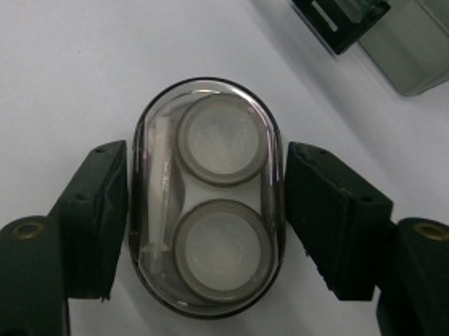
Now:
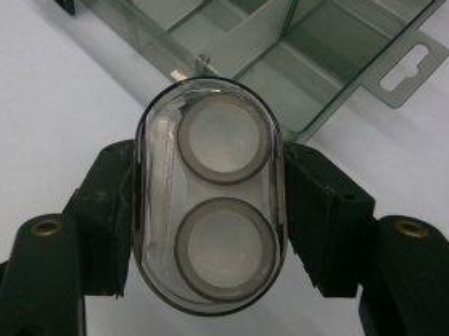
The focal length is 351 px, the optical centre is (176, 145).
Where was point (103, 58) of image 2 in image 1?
out of view
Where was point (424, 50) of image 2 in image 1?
out of view
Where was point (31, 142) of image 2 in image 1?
[71, 2]
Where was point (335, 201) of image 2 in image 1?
on the gripper
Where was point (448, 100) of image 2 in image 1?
out of view
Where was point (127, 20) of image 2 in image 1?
out of view
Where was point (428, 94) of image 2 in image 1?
out of view
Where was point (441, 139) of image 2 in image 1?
out of view
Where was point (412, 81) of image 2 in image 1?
out of view
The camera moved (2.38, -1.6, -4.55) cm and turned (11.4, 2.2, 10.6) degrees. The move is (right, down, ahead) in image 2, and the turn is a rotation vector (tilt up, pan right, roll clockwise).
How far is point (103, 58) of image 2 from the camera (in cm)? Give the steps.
Match in image 1: out of view, so can't triangulate
Depth ≈ 19.4 cm
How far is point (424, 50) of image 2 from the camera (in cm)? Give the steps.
Match in image 1: out of view, so can't triangulate
Depth ≈ 15.7 cm
